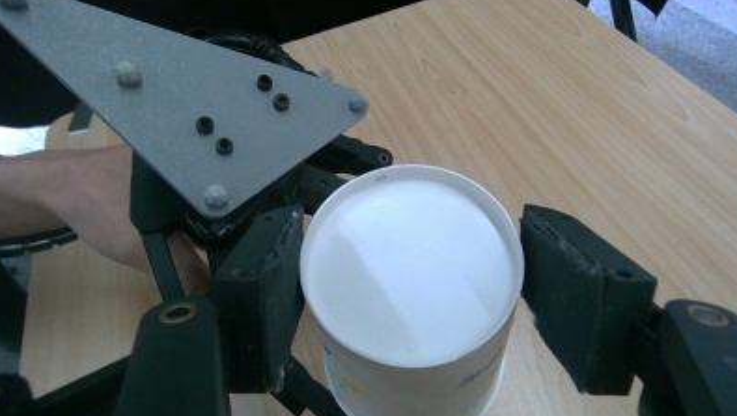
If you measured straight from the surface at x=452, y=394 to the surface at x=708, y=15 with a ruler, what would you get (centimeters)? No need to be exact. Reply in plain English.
It's about 180cm.
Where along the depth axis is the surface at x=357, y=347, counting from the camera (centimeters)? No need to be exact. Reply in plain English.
That's 8cm.
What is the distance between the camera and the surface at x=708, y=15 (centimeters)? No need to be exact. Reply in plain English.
About 132cm.
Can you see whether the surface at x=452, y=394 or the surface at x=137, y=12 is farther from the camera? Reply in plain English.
The farther one is the surface at x=137, y=12.
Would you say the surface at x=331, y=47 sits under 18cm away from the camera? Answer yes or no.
no
